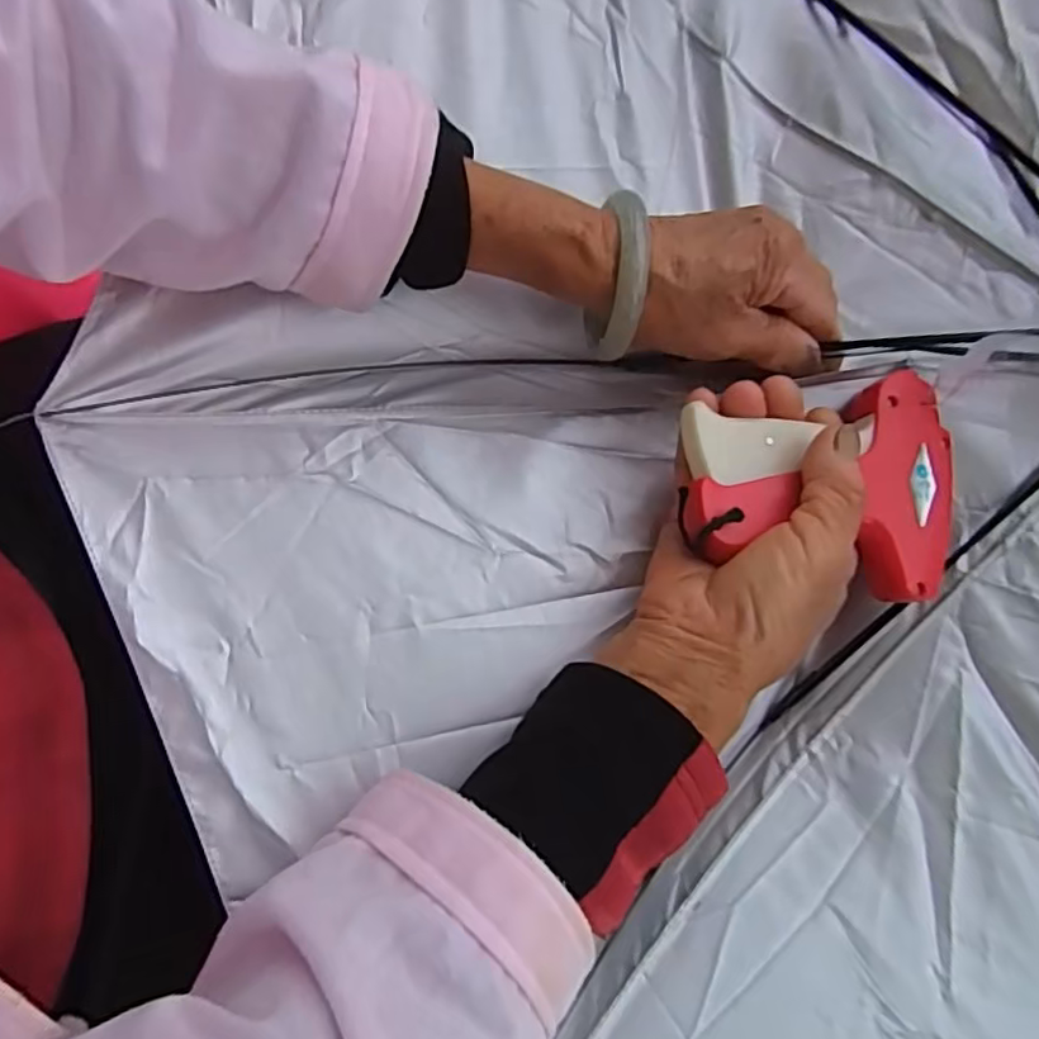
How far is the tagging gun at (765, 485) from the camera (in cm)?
31.8
